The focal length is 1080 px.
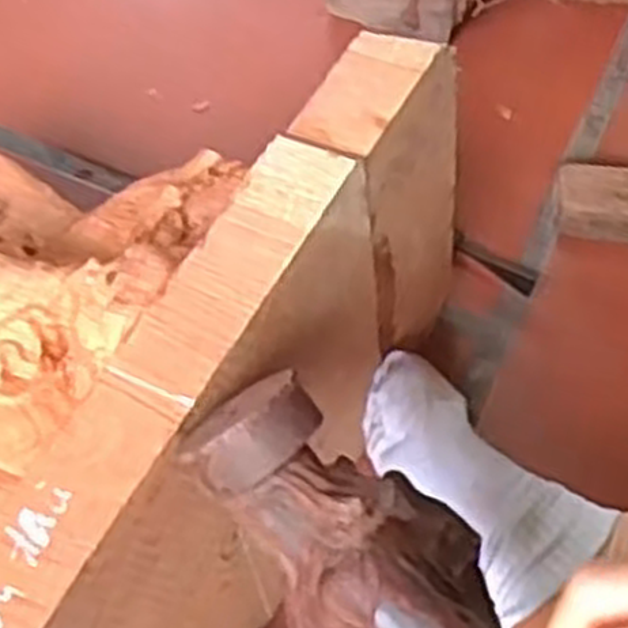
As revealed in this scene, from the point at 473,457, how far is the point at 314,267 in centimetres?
15.9

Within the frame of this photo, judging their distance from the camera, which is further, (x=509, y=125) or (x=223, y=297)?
(x=509, y=125)

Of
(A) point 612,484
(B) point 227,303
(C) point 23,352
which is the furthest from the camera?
(A) point 612,484

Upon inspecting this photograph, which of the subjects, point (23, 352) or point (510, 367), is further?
point (510, 367)

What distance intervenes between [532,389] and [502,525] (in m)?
0.129

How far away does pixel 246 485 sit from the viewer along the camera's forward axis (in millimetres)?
367

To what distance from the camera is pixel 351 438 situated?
23.85 inches

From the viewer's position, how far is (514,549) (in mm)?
536

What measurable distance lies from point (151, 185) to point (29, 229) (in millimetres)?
85

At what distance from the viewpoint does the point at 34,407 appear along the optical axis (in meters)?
0.457

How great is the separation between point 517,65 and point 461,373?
0.819 feet

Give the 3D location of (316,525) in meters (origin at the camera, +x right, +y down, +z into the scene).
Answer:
(0.001, 0.071, 0.371)

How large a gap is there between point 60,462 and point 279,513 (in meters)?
0.079

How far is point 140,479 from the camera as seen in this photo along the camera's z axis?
376 mm

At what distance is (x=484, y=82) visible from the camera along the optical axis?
756 mm

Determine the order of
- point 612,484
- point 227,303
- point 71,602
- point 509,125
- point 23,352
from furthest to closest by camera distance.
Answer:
point 509,125, point 612,484, point 23,352, point 227,303, point 71,602

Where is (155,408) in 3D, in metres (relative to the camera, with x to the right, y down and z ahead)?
(-0.057, 0.034, 0.392)

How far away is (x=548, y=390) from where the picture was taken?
25.32 inches

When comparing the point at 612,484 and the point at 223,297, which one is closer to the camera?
the point at 223,297

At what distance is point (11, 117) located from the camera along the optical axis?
77.9cm

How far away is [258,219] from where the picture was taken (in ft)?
1.434

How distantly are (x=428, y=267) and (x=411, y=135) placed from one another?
0.127m

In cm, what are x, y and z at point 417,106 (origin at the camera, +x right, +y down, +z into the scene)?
(4.8, -9.6, 49.3)
